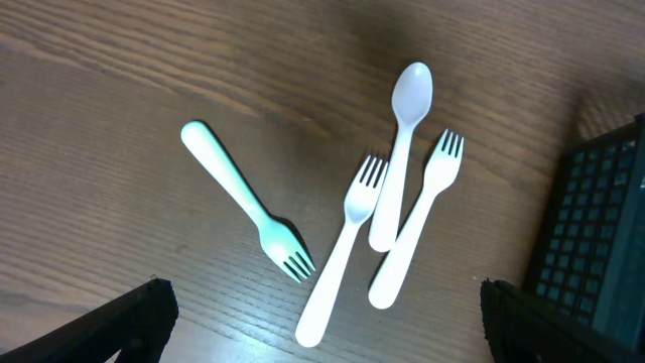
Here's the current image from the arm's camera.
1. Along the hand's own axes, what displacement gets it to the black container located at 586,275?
Right 6.8 in, down 3.0 in and forward 3.7 in.
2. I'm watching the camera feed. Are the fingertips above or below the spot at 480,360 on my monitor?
Above.
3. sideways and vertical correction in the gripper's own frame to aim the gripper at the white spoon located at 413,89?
Right 2.9 in and up 0.9 in.
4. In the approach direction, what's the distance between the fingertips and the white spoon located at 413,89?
8.1 in.
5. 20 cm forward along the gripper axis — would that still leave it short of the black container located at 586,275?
No.
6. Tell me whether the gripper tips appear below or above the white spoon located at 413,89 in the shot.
Below.
